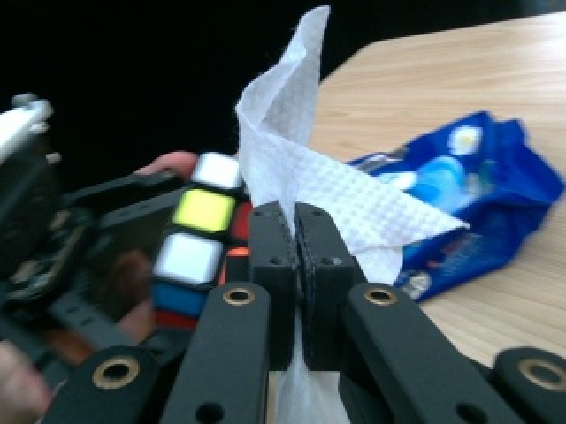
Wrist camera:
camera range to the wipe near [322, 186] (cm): 13.6
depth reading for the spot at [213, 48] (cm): 105.9
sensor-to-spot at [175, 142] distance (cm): 103.5
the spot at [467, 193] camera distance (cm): 25.3
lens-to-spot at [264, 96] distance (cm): 11.6
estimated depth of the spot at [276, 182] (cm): 11.0
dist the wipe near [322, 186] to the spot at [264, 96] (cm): 3.8
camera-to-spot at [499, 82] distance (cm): 38.0
